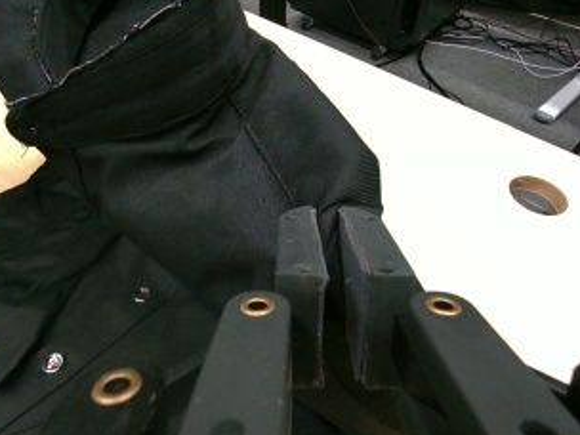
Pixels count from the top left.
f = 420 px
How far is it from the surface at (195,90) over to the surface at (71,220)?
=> ~206 mm
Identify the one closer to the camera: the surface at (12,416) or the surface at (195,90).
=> The surface at (195,90)
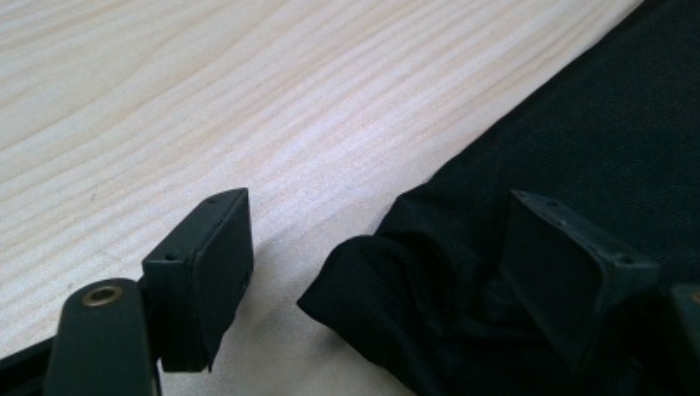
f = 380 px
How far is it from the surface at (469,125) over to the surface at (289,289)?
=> ~80 mm
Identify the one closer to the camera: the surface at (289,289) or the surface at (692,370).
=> The surface at (692,370)
